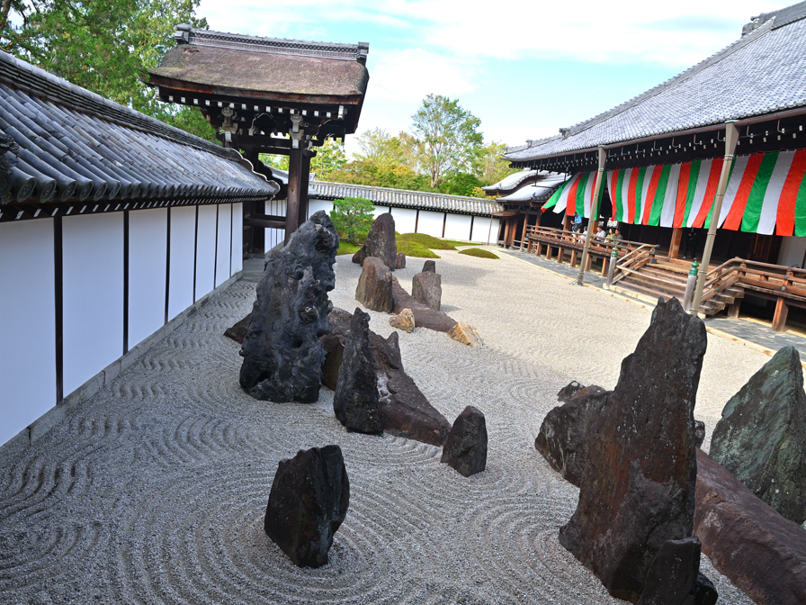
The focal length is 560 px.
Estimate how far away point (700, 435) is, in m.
6.039
